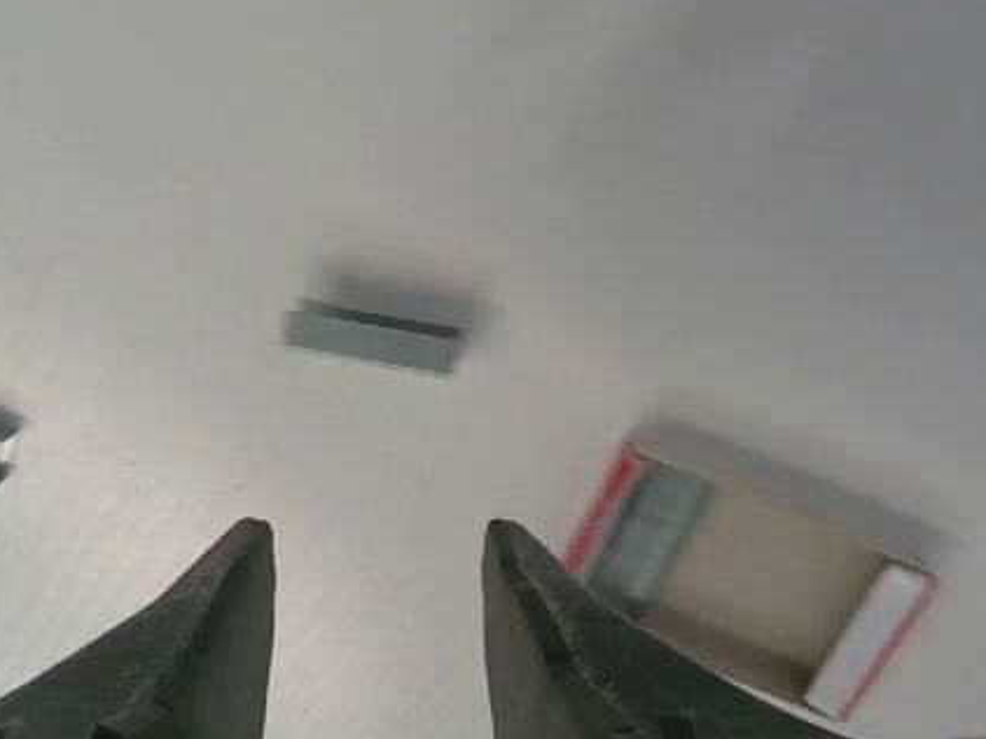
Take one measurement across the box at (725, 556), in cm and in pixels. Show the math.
Actual size: about 7.3 cm
Edges: (596, 501), (906, 634)
Size in pixels = sqrt((906 - 596)^2 + (634 - 501)^2) = 337 px
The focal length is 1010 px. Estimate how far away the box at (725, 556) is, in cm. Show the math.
Depth = focal length * actual size / size in pixels = 1010 * 7.3 / 337 = 21.9 cm
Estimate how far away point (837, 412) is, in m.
0.20
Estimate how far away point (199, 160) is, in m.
0.20
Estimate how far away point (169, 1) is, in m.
0.19
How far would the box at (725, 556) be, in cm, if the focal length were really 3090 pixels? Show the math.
Depth = focal length * actual size / size in pixels = 3090 * 7.3 / 337 = 66.9 cm
